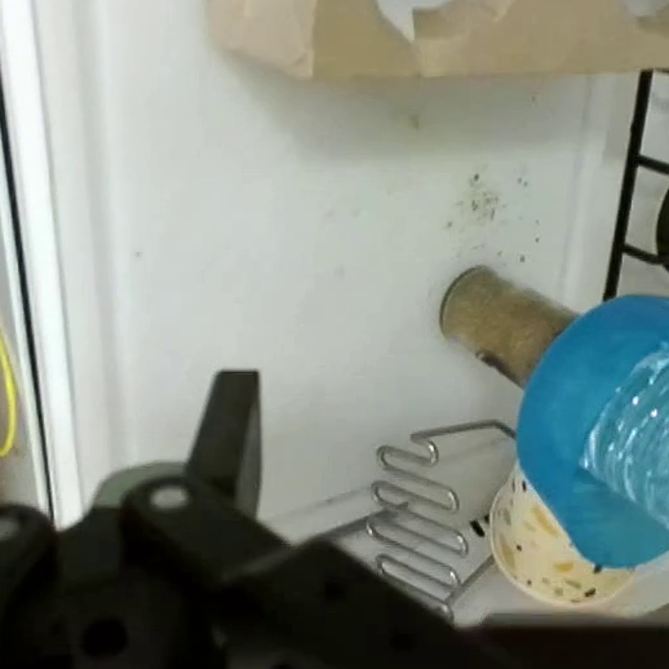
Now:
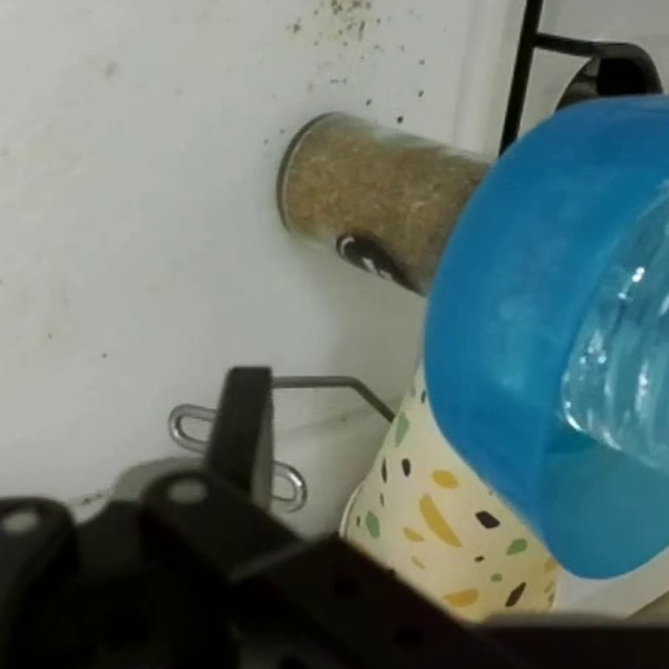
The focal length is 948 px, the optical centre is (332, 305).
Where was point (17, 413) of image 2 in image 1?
[292, 457]
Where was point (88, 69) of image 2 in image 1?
[329, 275]
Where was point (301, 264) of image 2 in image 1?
[456, 356]
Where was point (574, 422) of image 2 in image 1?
[594, 487]
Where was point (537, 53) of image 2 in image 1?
[641, 169]
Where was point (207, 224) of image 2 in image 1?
[397, 342]
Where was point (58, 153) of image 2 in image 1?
[314, 320]
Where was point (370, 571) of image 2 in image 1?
on the gripper
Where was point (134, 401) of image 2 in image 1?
[355, 445]
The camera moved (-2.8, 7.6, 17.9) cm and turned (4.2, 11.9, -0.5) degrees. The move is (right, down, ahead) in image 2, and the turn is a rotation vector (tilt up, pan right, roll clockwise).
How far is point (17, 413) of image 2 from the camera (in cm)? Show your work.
In image 1: (292, 457)
Lens distortion: small
With the camera's turn undone = (292, 457) rotated by (-4.2, -11.9, 0.5) degrees = (86, 534)
Shift in y = 534 - 413 = 121 px
Pixels from centre = 534 - 305 = 229 px
Depth = (focal length · move down - pixels from centre · move ahead) / shift = (948 · 7.6 - 229 · 17.9) / 121 = (7204.8 - 4099.1) / 121 = 3105.7 / 121 = 25.7 cm
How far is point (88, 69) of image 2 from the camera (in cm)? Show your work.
In image 1: (329, 275)
Lens distortion: small
With the camera's turn undone = (329, 275) rotated by (-4.2, -11.9, 0.5) degrees = (129, 344)
Shift in y = 344 - 69 = 275 px
Pixels from centre = 344 - 305 = 39 px
Depth = (focal length · move down - pixels from centre · move ahead) / shift = (948 · 7.6 - 39 · 17.9) / 275 = (7204.8 - 698.1) / 275 = 6506.7 / 275 = 23.7 cm
